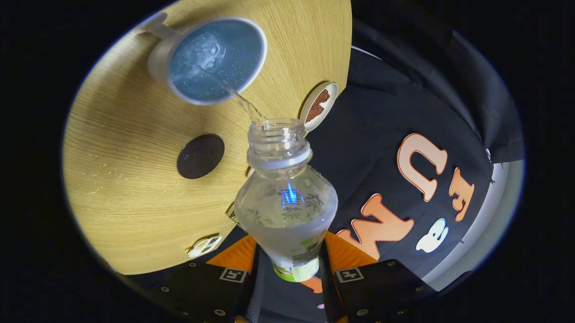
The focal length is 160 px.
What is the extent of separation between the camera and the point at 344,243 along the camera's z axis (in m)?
0.106

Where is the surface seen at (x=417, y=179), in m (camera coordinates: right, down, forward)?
(0.617, 0.098, 0.566)

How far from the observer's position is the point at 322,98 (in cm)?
47.7

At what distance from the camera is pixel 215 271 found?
6.7 cm

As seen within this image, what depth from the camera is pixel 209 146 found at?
29.9 cm

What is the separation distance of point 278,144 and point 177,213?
1.409 ft

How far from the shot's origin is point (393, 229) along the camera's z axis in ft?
1.769

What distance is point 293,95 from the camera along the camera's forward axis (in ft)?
1.309

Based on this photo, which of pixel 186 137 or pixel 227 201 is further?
pixel 227 201

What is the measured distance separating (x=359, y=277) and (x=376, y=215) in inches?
25.59

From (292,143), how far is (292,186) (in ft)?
0.084

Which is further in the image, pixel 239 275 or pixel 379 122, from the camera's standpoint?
pixel 379 122

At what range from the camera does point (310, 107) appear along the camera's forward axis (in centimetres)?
46.8

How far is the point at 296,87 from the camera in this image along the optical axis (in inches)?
14.95

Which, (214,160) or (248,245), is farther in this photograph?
(214,160)

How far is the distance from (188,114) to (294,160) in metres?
0.231

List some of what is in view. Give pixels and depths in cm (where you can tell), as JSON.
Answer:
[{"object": "thin clear stream", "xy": [244, 105]}, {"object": "dark round coaster", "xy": [200, 156], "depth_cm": 29.4}, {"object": "clear plastic bottle", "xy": [286, 201]}, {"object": "white cup", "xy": [212, 60]}, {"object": "wooden table", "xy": [123, 187]}]

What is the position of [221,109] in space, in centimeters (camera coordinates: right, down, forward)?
(-12.2, -11.0, 26.2)
